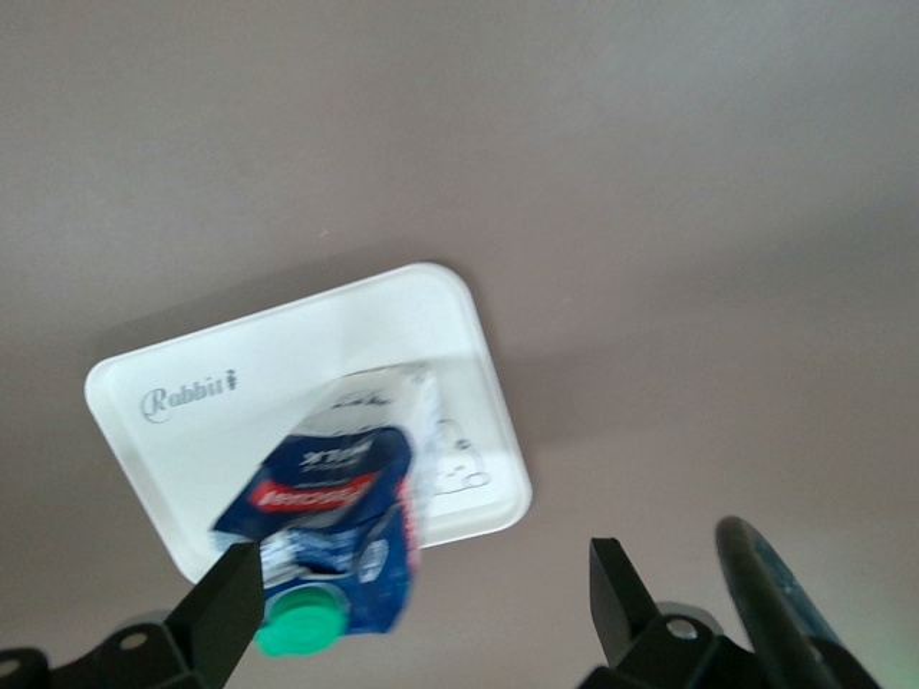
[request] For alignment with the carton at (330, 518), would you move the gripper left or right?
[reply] Left.
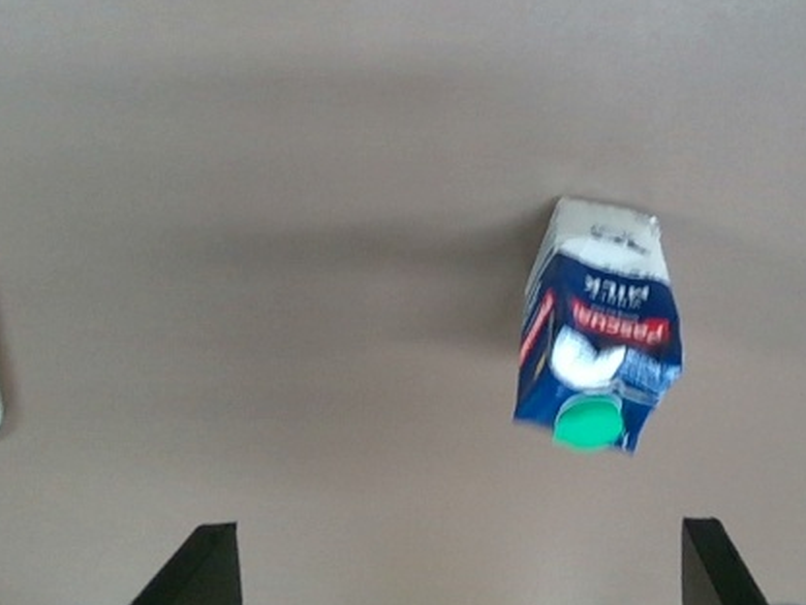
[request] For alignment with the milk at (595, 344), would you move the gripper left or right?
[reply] Right.
